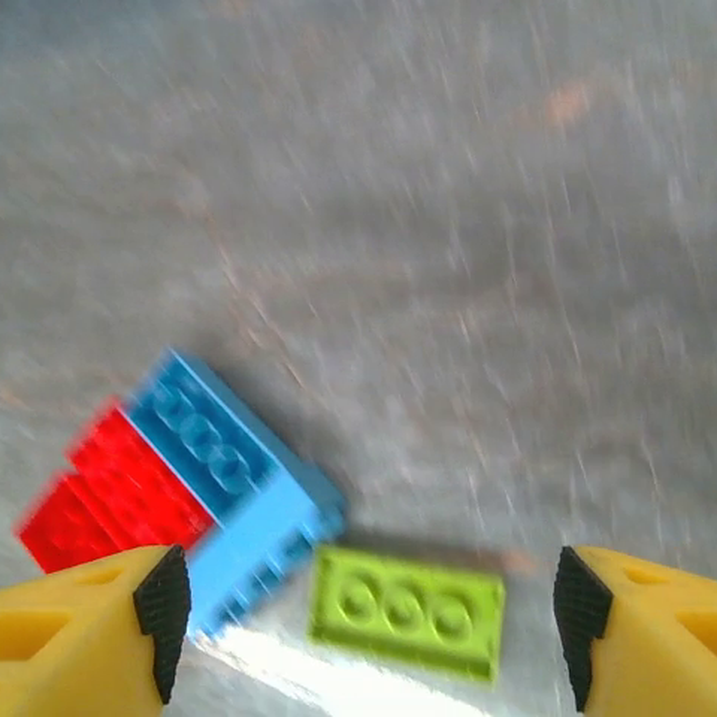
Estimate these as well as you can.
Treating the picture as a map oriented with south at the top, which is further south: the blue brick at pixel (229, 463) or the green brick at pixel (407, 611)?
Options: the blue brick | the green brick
the blue brick
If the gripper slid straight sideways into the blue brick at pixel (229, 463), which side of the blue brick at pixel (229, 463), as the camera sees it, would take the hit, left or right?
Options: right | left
right
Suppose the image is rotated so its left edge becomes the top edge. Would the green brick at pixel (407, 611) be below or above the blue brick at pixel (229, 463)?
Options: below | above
below
